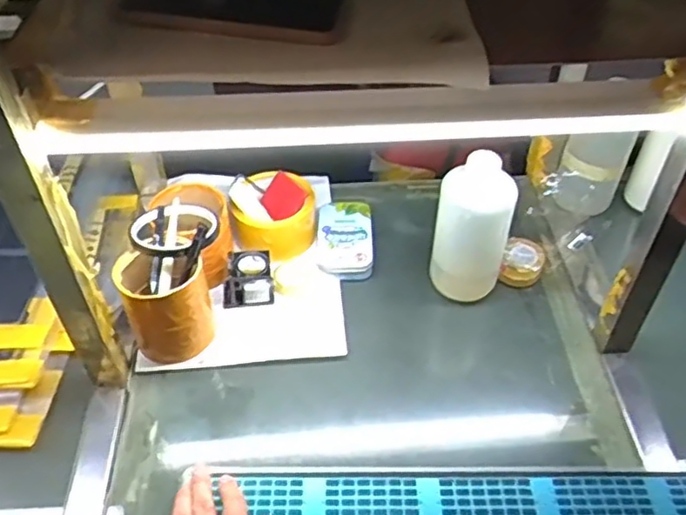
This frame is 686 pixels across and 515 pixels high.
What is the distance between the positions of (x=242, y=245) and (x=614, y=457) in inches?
17.54

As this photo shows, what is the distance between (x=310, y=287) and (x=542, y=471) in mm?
306

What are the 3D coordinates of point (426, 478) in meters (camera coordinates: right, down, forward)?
(0.073, 0.195, 0.575)

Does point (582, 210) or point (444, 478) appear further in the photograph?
point (582, 210)

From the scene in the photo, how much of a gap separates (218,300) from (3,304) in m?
0.227

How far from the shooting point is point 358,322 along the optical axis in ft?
2.304

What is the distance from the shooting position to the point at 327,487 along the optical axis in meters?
0.570

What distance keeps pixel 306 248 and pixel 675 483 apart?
0.438 meters

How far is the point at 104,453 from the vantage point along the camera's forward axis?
0.599 metres

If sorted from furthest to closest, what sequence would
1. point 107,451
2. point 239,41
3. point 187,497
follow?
point 107,451
point 187,497
point 239,41

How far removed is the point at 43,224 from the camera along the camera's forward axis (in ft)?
1.570

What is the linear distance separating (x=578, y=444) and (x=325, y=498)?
23.9 centimetres

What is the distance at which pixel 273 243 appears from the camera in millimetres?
762

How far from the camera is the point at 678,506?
56.1cm

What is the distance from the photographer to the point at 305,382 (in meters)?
0.656

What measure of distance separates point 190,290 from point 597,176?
1.613ft

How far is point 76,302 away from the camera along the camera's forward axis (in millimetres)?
543

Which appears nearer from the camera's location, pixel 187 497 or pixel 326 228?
pixel 187 497

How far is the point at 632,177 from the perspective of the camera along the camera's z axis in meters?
0.821

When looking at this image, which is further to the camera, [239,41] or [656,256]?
[656,256]

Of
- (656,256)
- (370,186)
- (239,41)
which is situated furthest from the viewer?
(370,186)

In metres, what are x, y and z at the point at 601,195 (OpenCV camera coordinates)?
(0.311, -0.075, 0.788)

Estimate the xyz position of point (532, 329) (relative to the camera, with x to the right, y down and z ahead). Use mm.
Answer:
(202, 77, 698)
